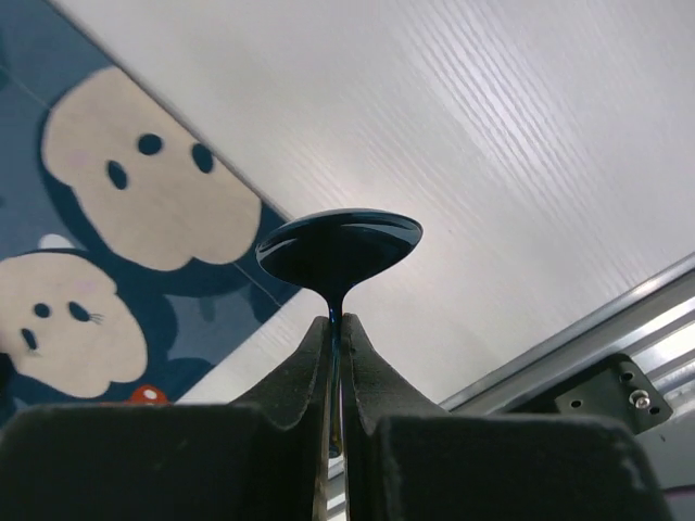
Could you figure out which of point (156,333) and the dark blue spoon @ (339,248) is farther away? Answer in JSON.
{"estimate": "point (156,333)"}

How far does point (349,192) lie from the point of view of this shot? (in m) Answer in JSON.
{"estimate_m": 0.27}

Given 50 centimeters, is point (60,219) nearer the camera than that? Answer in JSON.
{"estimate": true}

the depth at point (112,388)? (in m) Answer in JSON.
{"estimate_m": 0.35}

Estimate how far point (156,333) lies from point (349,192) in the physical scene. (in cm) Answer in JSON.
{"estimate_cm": 18}

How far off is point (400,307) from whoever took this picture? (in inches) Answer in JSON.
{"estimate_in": 12}

